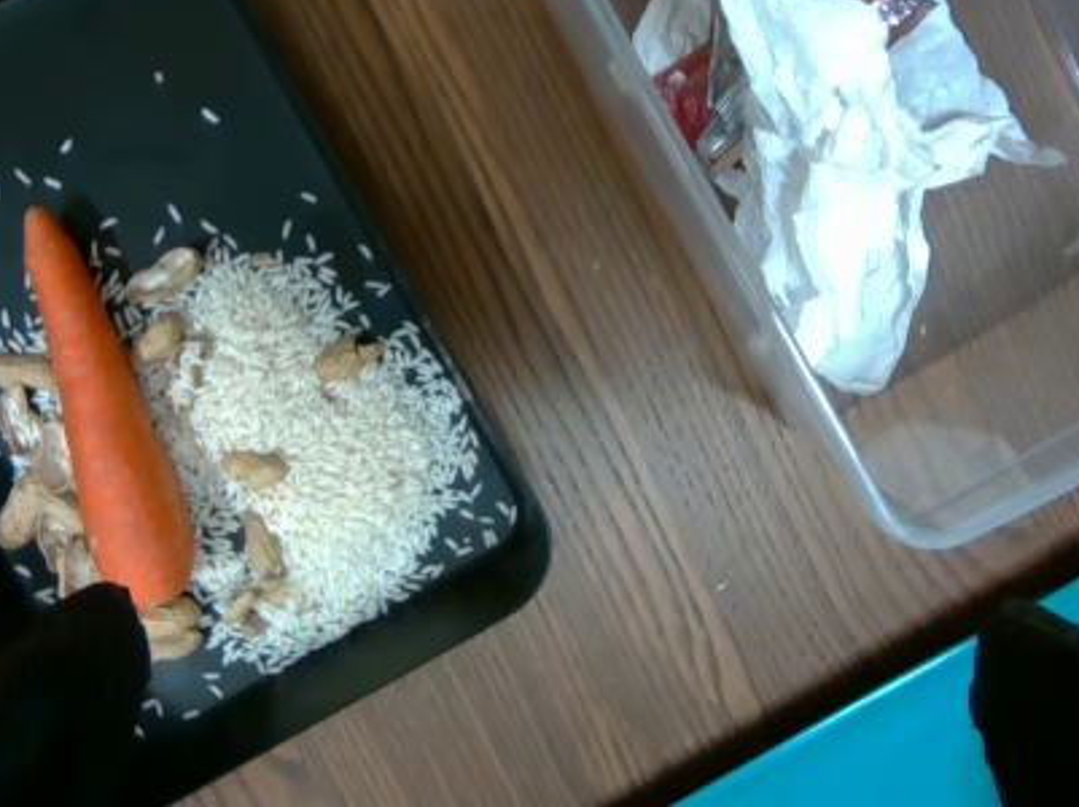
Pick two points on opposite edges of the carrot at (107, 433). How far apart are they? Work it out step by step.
Physical size: about 13.6 cm
Edge pixels: (32, 207), (163, 600)
Size in pixels = sqrt((163 - 32)^2 + (600 - 207)^2) = 414 px
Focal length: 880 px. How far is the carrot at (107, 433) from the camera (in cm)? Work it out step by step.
Depth = focal length * physical size / size in pixels = 880 * 13.6 / 414 = 28.9 cm
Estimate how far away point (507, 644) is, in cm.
32.1
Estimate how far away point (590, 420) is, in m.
0.32
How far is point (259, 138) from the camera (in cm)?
30.1
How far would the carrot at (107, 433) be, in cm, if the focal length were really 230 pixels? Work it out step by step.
Depth = focal length * physical size / size in pixels = 230 * 13.6 / 414 = 7.6 cm
